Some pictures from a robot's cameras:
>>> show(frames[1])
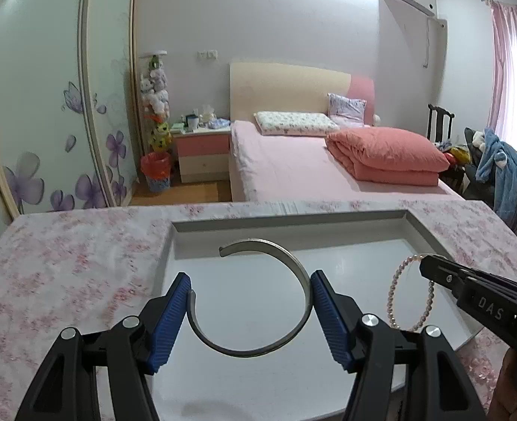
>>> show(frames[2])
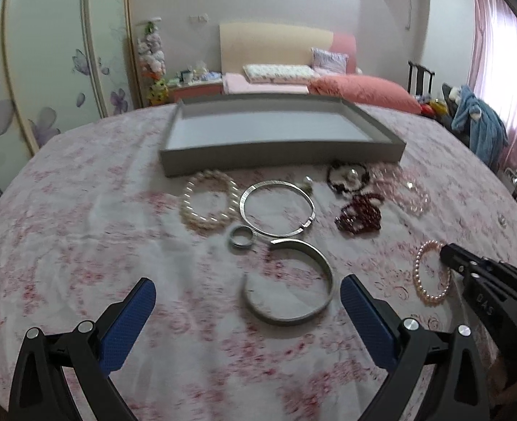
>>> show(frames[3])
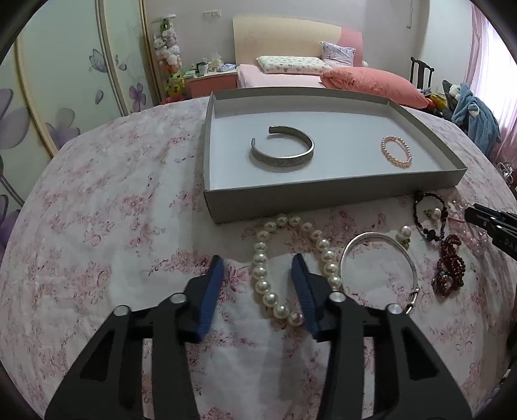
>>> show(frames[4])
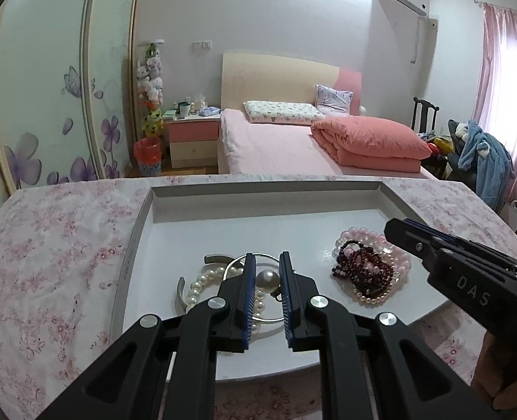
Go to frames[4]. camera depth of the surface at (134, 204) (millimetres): 271
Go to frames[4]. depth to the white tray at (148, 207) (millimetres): 230
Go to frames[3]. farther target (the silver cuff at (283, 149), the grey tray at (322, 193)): silver cuff
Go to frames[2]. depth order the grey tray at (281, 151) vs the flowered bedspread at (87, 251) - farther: grey tray
